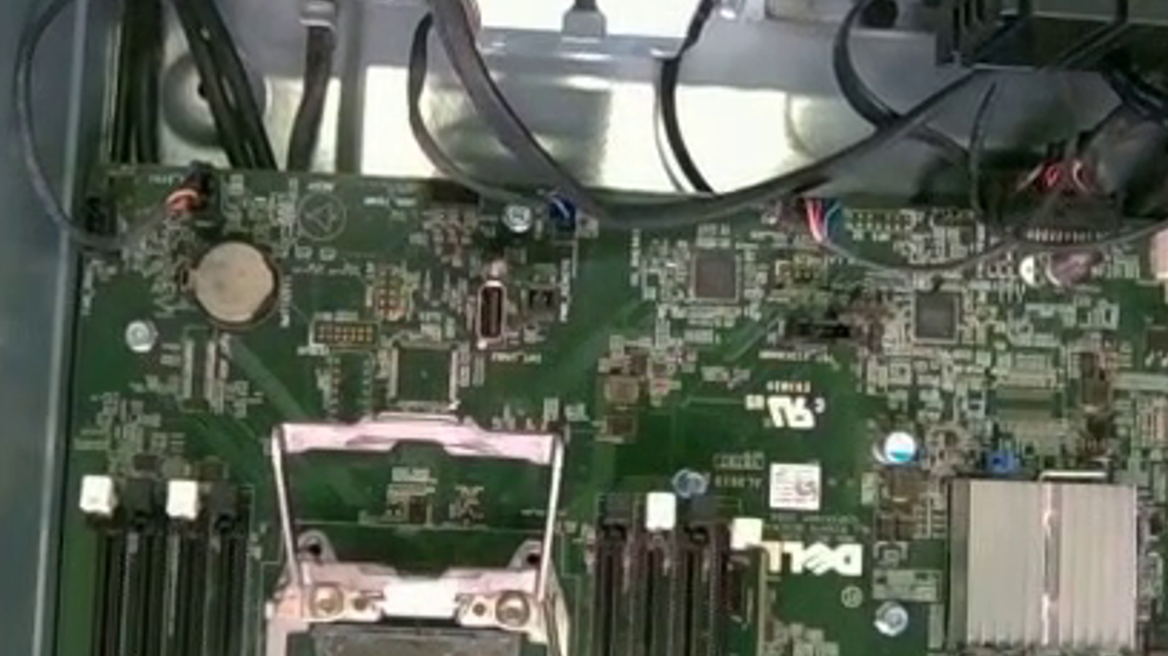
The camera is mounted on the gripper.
<question>Is the finned silver heatsink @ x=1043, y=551 wider than 20 millimeters across? Write 1 for yes and 0 for no.</question>
<answer>1</answer>
<question>For the finned silver heatsink, the stationary target, which direction must the green motherboard @ x=845, y=485 be moved horizontally in the image?</question>
<answer>Right</answer>
